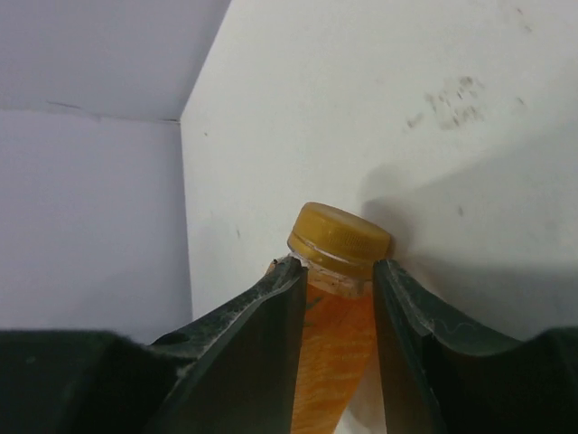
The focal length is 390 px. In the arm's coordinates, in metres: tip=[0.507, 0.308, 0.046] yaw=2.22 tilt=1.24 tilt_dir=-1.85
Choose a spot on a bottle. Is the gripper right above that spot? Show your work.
Bottle: at (337, 243)
Spot straight below the gripper: (338, 264)
Error right in the image ≈ 0.002 m
Error up in the image ≈ 0.008 m
Image right, in the arm's axes = (cos(yaw), sin(yaw)) = (cos(2.22), sin(2.22)) = (-0.605, 0.797)
Image up, in the arm's axes = (-sin(yaw), cos(yaw)) = (-0.797, -0.605)
Move = error right × image right + error up × image up = 0.002 × (-0.605, 0.797) + 0.008 × (-0.797, -0.605) = (-0.008, -0.003) m
Target = tip + move = (0.507, 0.308) + (-0.008, -0.003) = (0.499, 0.305) m
Length of the move = √((-0.008)² + (-0.003)²) = 0.009 m
Lined up (within 0.02 m)? 0.009 < 0.02, so yes
